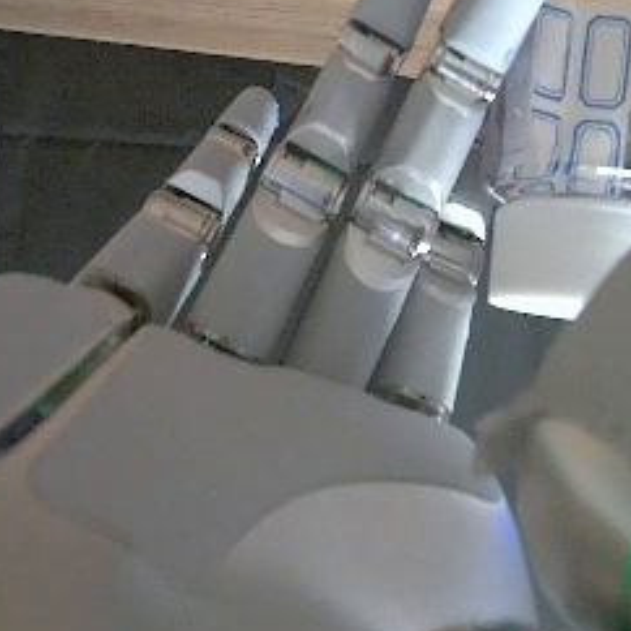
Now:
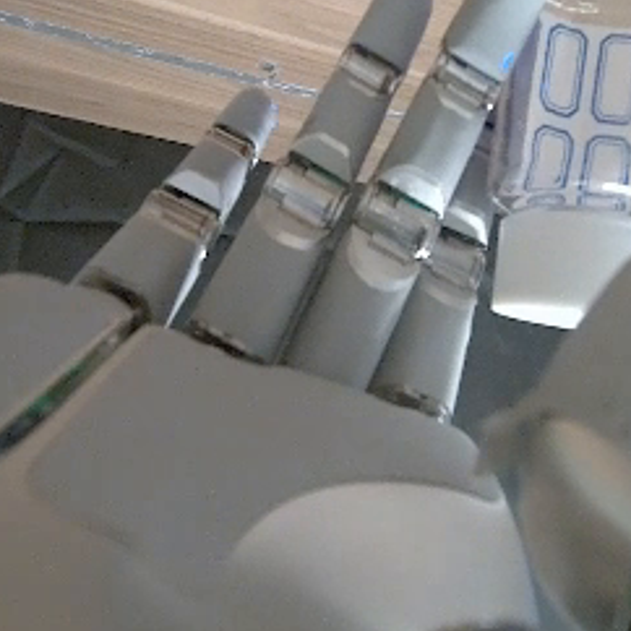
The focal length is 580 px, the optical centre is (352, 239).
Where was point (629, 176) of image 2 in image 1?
moved
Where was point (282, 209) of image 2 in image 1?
moved
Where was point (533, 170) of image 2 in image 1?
moved
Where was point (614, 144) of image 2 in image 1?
moved
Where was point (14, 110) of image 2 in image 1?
[266, 66]
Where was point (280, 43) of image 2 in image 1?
out of view
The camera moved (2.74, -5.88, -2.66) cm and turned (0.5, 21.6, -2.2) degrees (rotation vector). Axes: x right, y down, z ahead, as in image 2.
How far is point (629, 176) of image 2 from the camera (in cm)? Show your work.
Match in image 1: it moved, so can't triangulate
Depth: about 10.7 cm
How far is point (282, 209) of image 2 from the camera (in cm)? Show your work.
Match in image 1: it moved, so can't triangulate
Depth: about 10.8 cm
